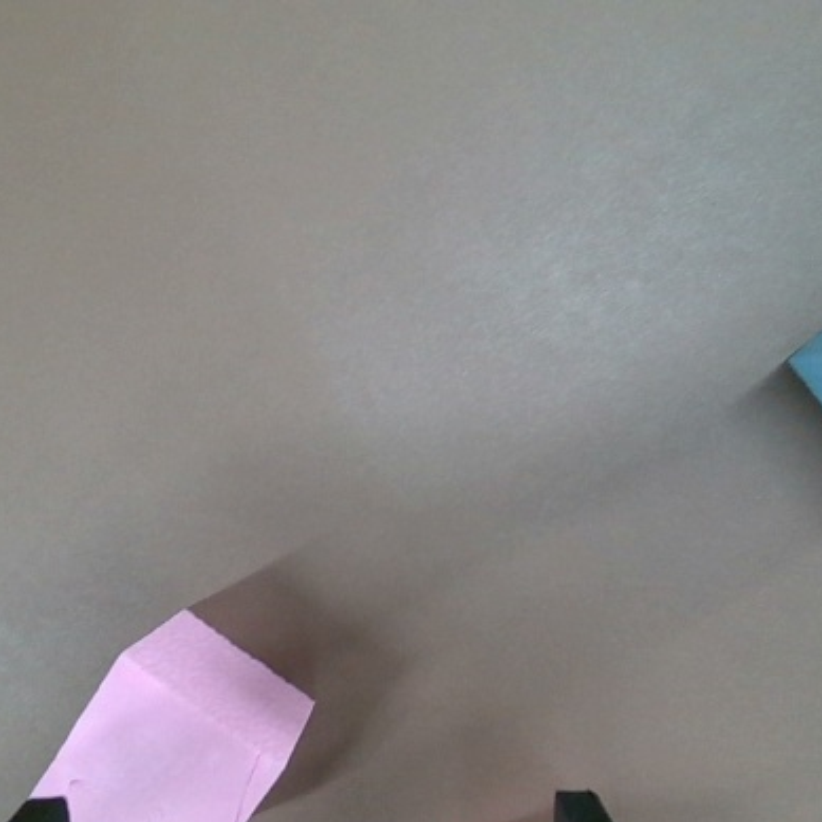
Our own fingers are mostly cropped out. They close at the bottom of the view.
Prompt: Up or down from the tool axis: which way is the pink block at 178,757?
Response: down

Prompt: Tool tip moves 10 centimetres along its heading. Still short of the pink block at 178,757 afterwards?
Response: nope

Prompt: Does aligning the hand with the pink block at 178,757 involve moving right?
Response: nope

